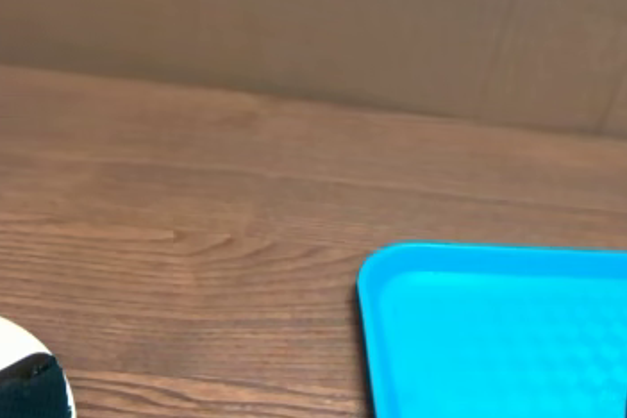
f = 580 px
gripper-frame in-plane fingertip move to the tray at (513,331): 10.1 cm right; 16.4 cm down.
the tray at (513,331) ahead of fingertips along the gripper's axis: 20.5 cm.
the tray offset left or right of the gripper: 10.1 cm right.
